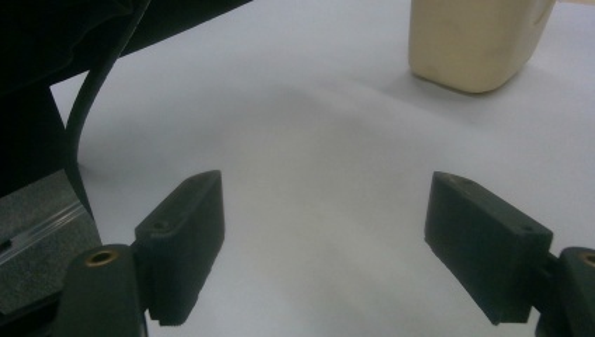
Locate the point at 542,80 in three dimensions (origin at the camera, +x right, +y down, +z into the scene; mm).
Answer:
(205, -73, 253)

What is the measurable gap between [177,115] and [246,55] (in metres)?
0.127

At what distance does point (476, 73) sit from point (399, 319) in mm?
193

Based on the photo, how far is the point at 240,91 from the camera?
32.2 cm

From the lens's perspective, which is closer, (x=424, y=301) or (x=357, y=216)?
(x=424, y=301)

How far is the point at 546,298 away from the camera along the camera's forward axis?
2.52 inches

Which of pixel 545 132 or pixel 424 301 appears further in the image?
pixel 545 132

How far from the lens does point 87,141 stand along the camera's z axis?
1.006 feet

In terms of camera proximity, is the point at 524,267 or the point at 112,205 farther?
the point at 112,205

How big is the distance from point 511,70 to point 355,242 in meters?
0.189

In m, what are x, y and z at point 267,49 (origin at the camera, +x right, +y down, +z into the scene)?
(-0.037, -0.149, 0.382)

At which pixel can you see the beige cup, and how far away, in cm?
(477,42), 22.0 cm

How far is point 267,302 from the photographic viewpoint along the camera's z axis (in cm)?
16.6

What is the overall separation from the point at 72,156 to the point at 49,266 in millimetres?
1164

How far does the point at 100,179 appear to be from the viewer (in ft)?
0.863

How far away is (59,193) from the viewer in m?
1.396

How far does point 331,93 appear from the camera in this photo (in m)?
0.293

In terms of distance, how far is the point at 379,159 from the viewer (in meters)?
0.224
